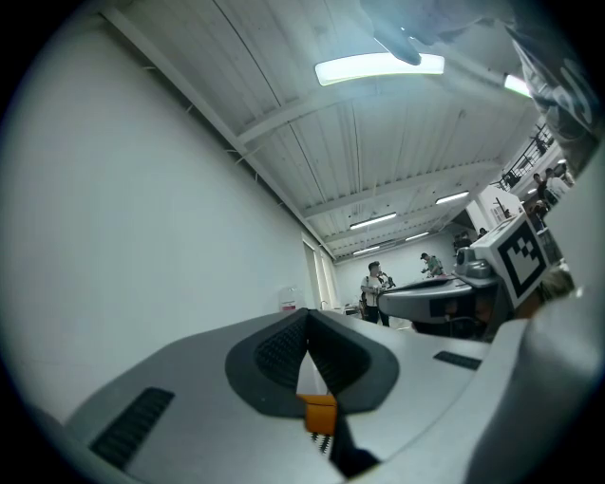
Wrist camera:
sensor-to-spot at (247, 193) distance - 1.47 m
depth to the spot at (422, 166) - 2.04 m
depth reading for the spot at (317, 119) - 1.23 m
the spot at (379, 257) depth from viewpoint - 4.85 m
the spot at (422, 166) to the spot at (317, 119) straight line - 2.24 m
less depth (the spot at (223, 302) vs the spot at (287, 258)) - the spot at (223, 302)
